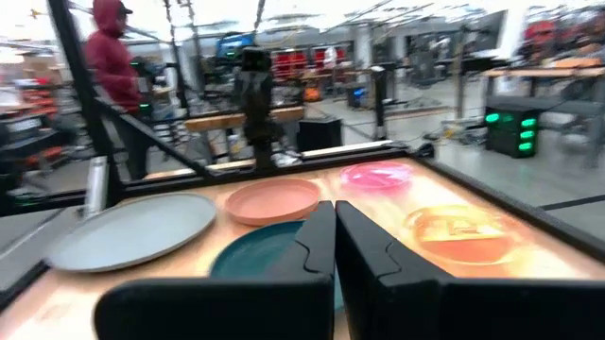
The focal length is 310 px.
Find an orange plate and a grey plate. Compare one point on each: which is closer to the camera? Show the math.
Orange plate: pixel (276, 201), depth ~ 61.6 cm
Grey plate: pixel (144, 228), depth ~ 55.4 cm
Compare the depths: 55.4 < 61.6
Answer: grey plate
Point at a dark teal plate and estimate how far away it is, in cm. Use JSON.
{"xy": [249, 255], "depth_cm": 41.9}
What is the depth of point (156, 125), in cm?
202.5
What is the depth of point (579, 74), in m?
2.482
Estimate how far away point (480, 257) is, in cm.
37.7
